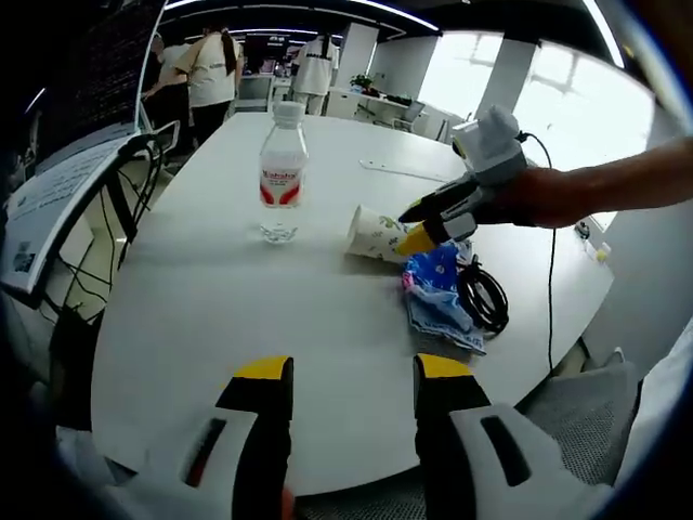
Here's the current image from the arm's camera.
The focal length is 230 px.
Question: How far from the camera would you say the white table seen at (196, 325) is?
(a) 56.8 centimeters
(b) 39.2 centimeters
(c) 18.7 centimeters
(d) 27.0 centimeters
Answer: c

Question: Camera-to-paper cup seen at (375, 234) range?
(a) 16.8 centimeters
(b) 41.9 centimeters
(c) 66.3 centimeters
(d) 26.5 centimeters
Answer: d

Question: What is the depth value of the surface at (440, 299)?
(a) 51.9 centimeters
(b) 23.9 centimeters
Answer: b

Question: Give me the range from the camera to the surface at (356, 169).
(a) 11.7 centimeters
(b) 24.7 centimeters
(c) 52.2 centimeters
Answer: c

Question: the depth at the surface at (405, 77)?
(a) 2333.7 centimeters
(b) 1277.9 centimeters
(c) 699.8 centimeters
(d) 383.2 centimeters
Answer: d

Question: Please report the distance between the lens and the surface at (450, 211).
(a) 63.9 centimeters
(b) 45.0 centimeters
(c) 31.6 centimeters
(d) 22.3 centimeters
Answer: d

